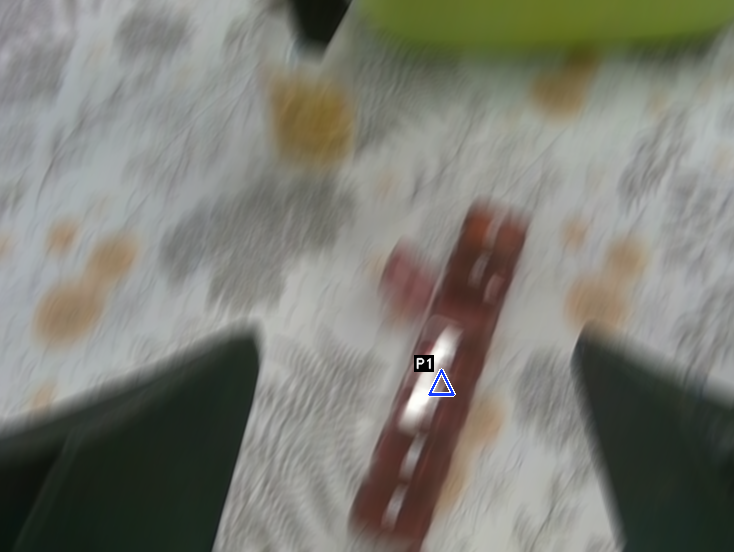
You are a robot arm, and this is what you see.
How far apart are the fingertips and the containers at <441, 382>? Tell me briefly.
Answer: 6.0in from the fingertips.
